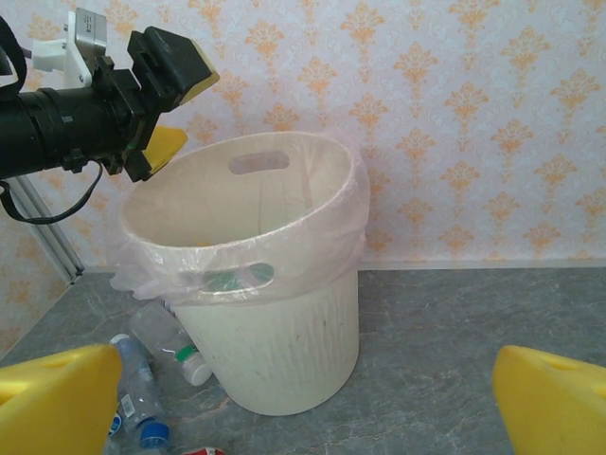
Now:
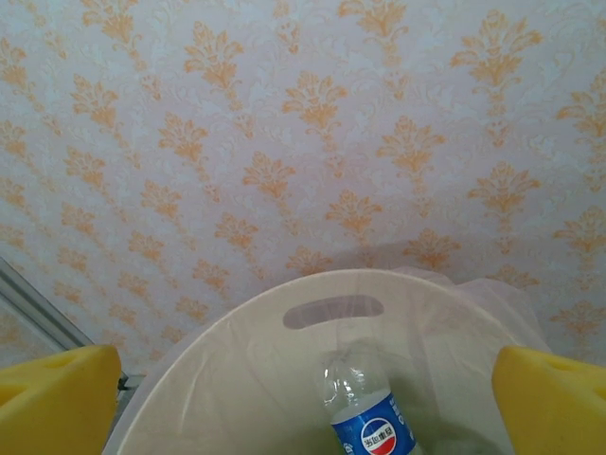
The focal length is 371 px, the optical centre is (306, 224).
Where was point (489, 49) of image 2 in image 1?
[359, 22]
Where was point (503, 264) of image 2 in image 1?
[369, 166]
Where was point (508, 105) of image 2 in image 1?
[370, 57]
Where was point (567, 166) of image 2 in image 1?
[401, 99]
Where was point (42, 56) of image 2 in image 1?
out of view
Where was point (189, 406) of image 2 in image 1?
[167, 195]
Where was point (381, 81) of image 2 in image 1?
[303, 32]
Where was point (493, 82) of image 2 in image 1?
[362, 42]
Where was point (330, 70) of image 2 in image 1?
[275, 21]
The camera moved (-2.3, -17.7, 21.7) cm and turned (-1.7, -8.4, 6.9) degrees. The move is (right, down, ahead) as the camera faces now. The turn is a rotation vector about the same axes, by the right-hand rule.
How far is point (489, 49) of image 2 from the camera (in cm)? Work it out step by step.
Match in image 1: (359, 22)
Lens distortion: small
Without the rotation = (359, 22) rotated by (1.7, 8.4, -6.9) degrees = (391, -7)
Shift in x = 391 - 489 = -98 px
Pixels from centre = 391 - 306 = 85 px
Depth = (focal length · move right - pixels from centre · move ahead) / shift = (371 · (-2.3) - 85 · 21.7) / (-98) = (-853.3 - 1844.5) / (-98) = -2697.8 / (-98) = 27.5 cm
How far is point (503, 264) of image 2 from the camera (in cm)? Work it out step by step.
Match in image 1: (369, 166)
Lens distortion: small
Without the rotation = (369, 166) rotated by (1.7, 8.4, -6.9) degrees = (419, 142)
Shift in y = 142 - 264 = -122 px
Pixels from centre = 142 - 224 = -82 px
Depth = (focal length · move down - pixels from centre · move ahead) / shift = (371 · (-17.7) - (-82) · 21.7) / (-122) = (-6566.7 - (-1779.4)) / (-122) = -4787.3 / (-122) = 39.2 cm
